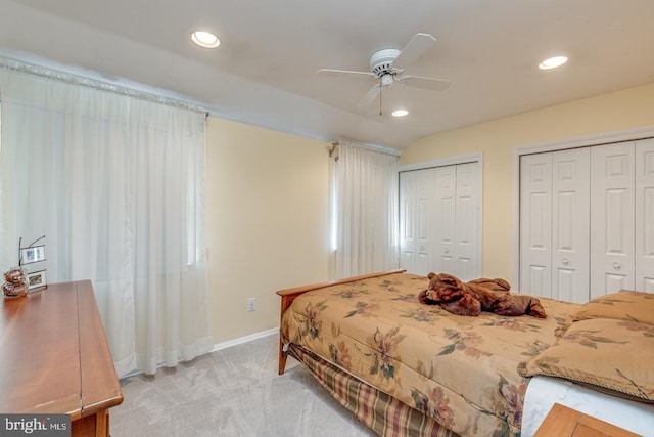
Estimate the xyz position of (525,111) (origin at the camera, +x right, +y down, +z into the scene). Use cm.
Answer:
(209, -113, 301)

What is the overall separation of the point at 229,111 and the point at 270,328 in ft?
7.76

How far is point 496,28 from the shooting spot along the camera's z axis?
171 centimetres

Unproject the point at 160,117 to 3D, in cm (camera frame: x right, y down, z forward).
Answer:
(-142, -86, 244)

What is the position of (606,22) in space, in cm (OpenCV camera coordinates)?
(163, -114, 166)

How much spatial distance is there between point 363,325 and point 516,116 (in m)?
2.93

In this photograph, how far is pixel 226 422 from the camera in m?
1.83

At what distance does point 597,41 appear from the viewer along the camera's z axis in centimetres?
184

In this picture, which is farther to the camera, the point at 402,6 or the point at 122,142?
the point at 122,142

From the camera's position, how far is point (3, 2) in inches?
58.8

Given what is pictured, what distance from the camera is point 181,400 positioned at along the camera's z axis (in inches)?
80.0

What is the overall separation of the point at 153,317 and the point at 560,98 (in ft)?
13.6

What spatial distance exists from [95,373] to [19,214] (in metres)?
1.91

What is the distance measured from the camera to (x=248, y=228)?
3.11 m

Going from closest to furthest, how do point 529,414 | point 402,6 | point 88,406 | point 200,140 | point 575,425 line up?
1. point 88,406
2. point 575,425
3. point 529,414
4. point 402,6
5. point 200,140

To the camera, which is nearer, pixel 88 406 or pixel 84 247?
pixel 88 406

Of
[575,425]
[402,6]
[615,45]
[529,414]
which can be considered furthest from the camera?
[615,45]

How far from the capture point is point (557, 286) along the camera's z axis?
2904 mm

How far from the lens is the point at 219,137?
289 centimetres

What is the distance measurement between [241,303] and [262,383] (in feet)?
3.22

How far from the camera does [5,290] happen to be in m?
1.46

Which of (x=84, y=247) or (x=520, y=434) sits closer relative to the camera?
(x=520, y=434)

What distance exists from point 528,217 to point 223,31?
10.9 ft
